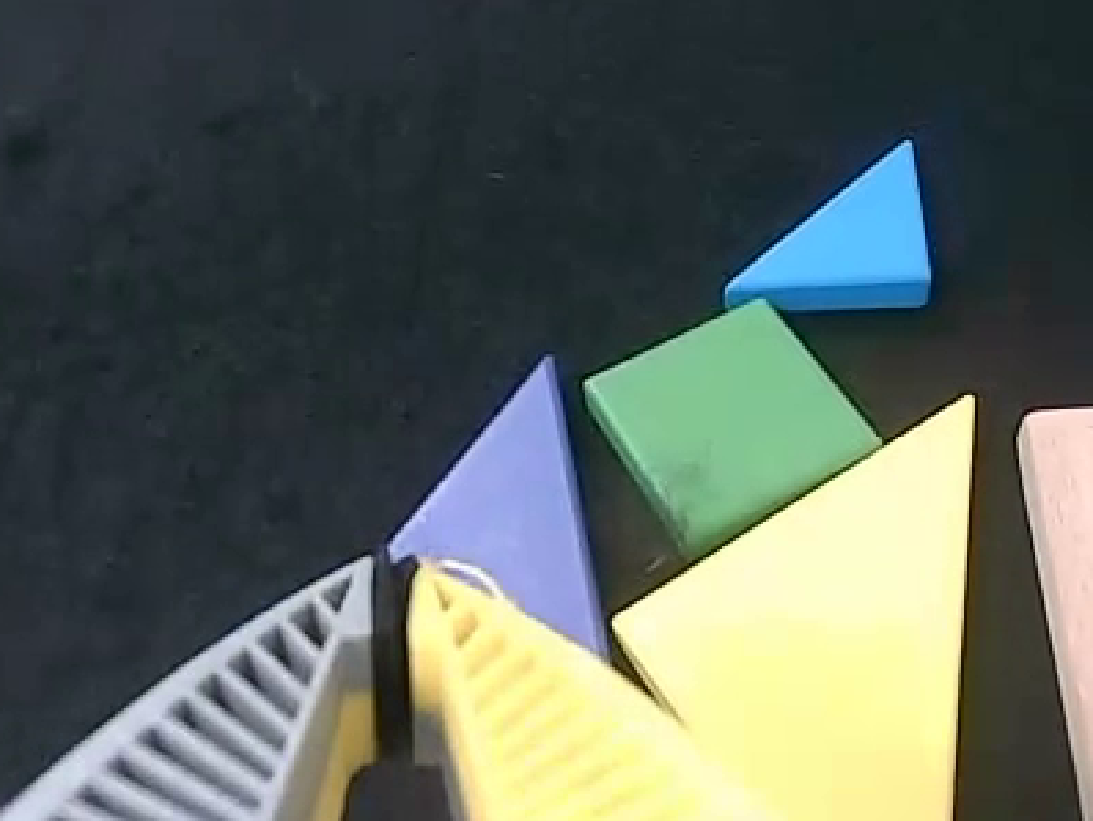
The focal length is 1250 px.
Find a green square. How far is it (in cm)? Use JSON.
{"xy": [729, 421], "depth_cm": 19.8}
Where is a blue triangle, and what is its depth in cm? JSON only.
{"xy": [855, 256], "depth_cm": 21.3}
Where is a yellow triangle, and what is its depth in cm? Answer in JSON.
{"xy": [806, 652], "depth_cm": 17.6}
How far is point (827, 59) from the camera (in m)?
0.248
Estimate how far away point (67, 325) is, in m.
0.246
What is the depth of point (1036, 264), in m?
0.213
